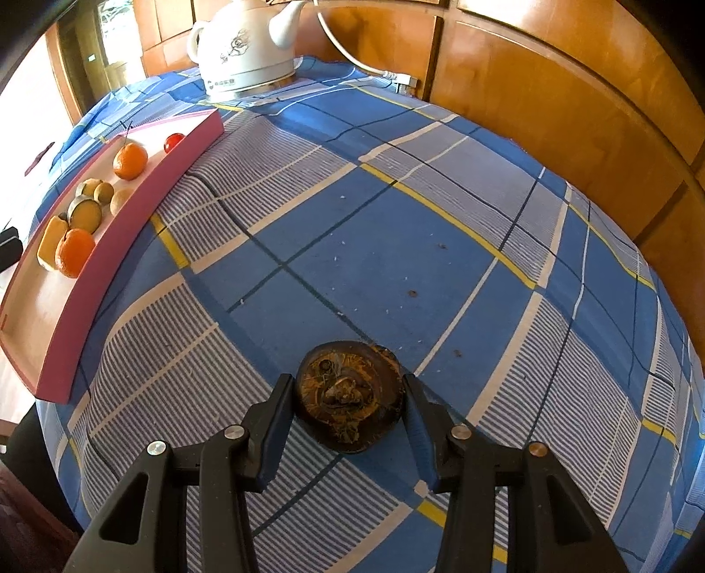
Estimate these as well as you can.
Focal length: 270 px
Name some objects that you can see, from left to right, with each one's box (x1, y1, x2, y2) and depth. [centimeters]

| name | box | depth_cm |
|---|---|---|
| blue plaid tablecloth | [36, 58, 705, 573] | 18.0 |
| red tomato | [163, 133, 185, 153] | 18.7 |
| white power plug | [393, 74, 418, 88] | 27.9 |

